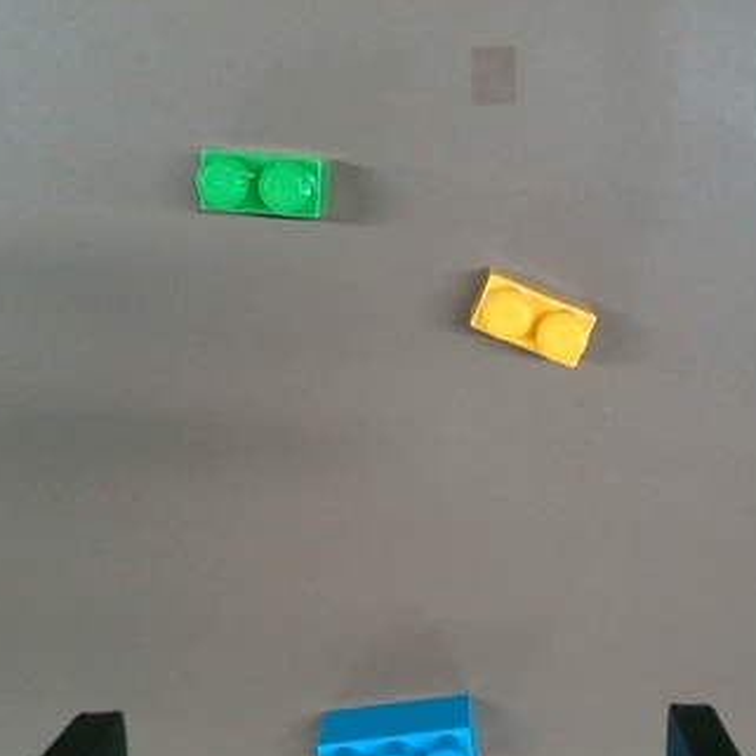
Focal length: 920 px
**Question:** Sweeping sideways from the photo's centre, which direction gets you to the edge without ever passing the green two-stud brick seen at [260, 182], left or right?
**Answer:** Right

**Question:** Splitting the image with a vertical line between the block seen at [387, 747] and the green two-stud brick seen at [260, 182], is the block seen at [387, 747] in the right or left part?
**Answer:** Right

